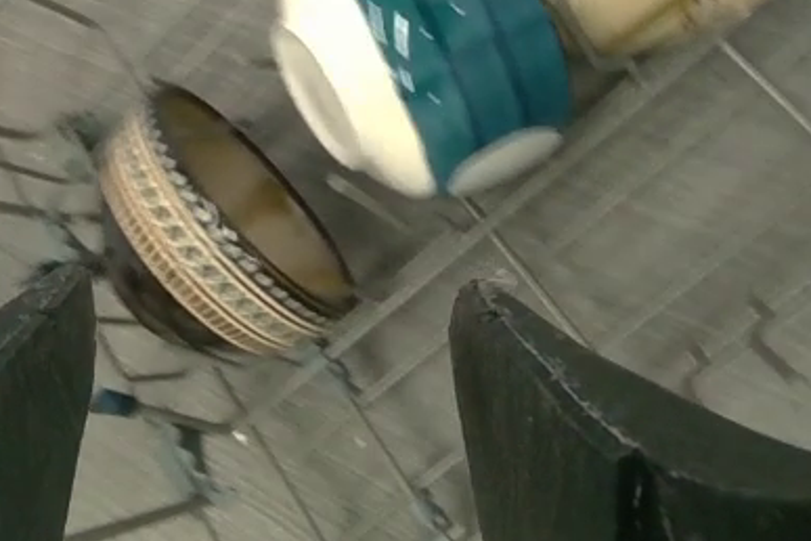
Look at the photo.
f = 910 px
Prompt: Before I do anything, I need to know how wide the brown bowl @ (229,244) is.
Response: Something like 101 mm.

